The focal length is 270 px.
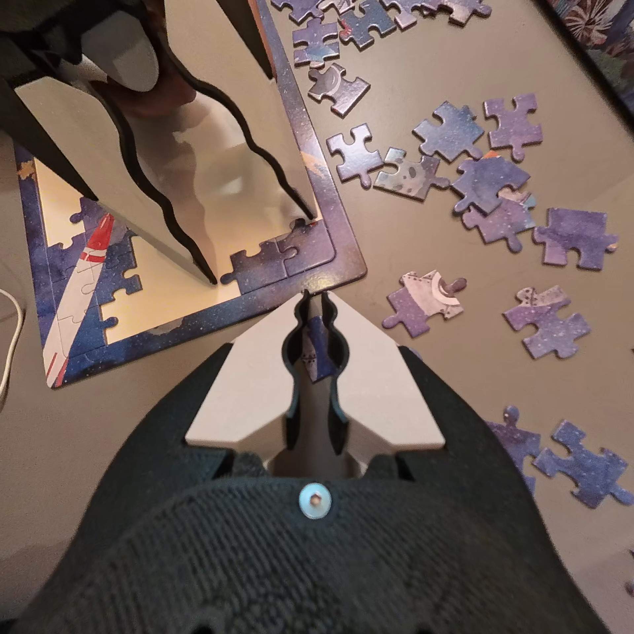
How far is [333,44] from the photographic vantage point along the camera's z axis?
18.0 cm

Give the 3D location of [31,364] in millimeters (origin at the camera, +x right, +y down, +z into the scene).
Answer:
(-190, 31, 177)

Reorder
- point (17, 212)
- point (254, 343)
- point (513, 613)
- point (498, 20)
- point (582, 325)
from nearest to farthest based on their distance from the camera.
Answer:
point (513, 613) < point (254, 343) < point (582, 325) < point (498, 20) < point (17, 212)

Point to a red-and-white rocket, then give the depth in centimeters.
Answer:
(89, 274), 18.0 centimeters

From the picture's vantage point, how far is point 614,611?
118 millimetres

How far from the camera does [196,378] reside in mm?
81

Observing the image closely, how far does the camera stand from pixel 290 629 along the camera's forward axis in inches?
1.45

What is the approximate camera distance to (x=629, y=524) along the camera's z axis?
0.400 ft

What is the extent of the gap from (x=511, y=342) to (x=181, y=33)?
0.20 m

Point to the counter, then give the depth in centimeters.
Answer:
[394,261], 15.5 centimeters

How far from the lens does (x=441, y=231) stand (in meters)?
0.15

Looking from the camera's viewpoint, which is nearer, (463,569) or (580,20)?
(463,569)

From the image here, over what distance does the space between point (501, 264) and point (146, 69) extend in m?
0.21

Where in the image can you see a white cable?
(20,319)

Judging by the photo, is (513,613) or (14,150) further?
(14,150)

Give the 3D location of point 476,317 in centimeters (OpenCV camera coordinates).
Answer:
(8.6, 0.0, 14.4)

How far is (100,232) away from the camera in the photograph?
0.18m

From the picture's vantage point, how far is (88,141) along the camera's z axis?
10.9 cm

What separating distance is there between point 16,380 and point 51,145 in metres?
0.16
